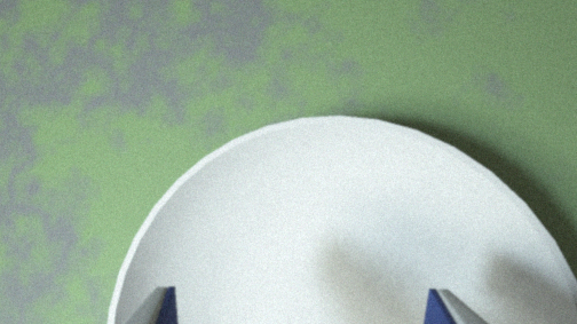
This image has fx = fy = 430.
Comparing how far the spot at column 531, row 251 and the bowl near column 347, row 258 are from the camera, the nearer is the spot at column 531, row 251.
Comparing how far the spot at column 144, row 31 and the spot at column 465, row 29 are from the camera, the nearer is the spot at column 465, row 29.
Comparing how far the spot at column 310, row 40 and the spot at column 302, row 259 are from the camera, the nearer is the spot at column 302, row 259.
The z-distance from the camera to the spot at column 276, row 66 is 24.9 cm.
